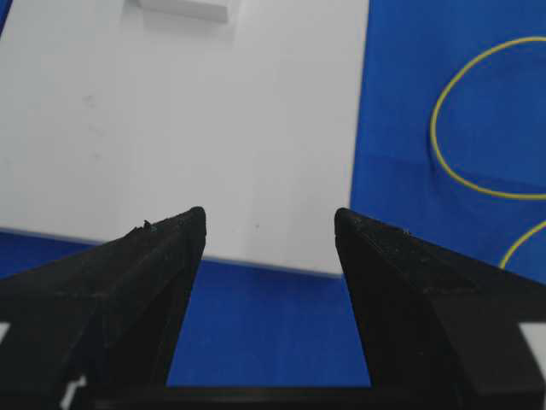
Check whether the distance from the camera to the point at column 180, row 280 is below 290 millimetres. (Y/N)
Y
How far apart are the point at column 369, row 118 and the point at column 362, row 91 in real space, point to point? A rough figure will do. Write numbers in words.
nineteen millimetres
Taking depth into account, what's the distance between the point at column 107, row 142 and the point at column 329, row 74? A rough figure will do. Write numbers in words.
one hundred thirty-six millimetres
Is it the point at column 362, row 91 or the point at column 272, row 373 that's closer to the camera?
the point at column 272, row 373
